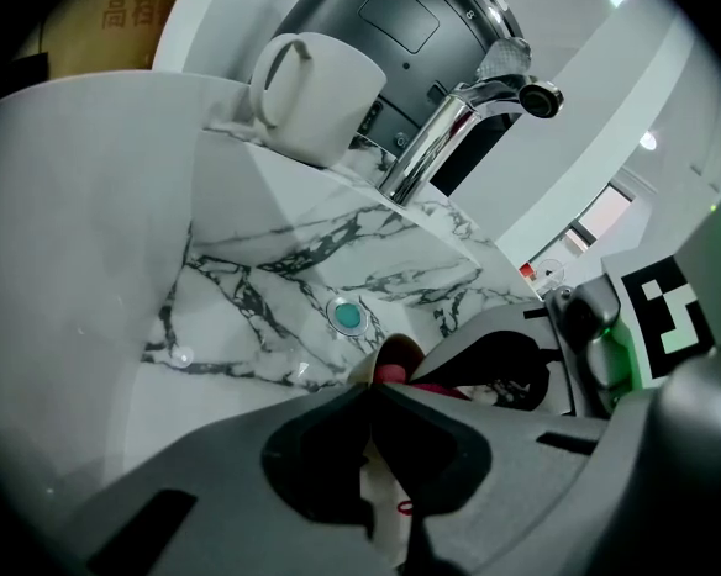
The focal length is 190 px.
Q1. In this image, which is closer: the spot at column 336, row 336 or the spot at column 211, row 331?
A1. The spot at column 211, row 331.

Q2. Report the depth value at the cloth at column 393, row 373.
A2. 132 mm.

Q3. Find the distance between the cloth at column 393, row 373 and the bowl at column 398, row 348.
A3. 23 mm.

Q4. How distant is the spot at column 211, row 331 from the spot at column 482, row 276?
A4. 372 mm.

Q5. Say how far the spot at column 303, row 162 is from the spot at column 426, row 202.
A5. 196 mm.

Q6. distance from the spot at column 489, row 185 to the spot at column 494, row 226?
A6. 132 mm.

